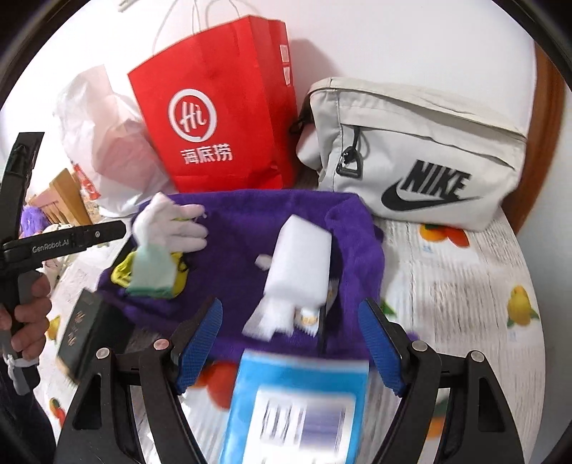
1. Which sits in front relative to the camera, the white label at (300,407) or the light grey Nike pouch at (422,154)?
That would be the white label.
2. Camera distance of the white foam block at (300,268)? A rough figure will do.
19 cm, roughly.
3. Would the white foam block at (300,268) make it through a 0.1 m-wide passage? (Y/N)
Y
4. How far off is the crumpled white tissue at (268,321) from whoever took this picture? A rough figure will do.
I'd estimate 19 cm.
